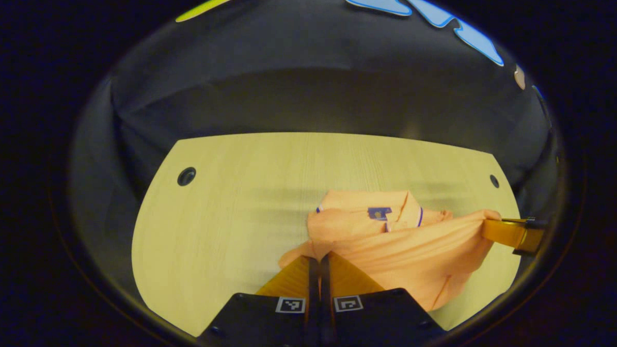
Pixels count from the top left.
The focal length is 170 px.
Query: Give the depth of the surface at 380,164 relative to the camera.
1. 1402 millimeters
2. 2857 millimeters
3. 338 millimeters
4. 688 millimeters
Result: 3
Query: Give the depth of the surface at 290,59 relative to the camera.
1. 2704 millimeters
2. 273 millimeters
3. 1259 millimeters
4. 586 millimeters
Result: 2
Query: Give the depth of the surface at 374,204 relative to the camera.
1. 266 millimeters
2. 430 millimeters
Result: 1
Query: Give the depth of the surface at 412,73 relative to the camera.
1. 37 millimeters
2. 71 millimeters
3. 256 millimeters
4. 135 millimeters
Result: 3
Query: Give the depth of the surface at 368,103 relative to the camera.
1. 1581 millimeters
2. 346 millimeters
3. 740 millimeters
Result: 2
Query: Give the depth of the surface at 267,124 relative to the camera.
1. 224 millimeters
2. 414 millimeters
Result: 2
